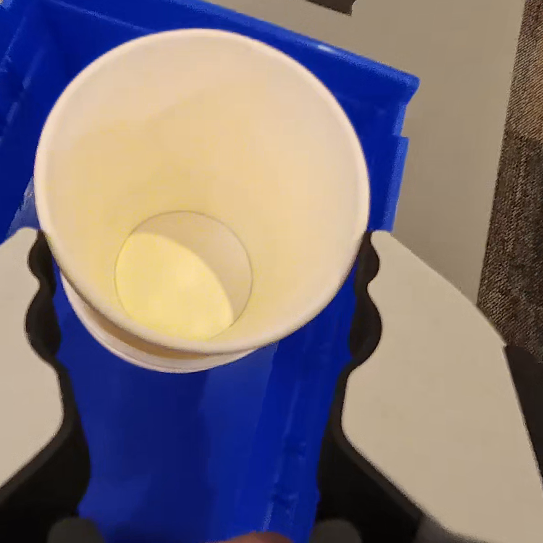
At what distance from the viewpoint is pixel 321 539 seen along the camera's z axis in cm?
6.0

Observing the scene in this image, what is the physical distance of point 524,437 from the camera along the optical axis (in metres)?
0.077

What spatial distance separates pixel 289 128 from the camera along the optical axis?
0.495ft

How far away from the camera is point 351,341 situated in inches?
4.35

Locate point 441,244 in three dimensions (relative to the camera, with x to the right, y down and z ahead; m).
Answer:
(0.113, -0.019, 0.361)

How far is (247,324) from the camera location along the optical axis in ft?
0.556

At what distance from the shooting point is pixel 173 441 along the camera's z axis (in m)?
0.288

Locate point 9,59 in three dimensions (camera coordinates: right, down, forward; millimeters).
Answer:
(-136, -109, 240)

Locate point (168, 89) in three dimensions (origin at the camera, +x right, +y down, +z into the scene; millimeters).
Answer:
(-32, -54, 144)

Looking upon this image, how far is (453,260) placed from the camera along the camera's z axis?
14.18 inches

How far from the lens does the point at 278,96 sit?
146mm

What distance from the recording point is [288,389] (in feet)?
0.901
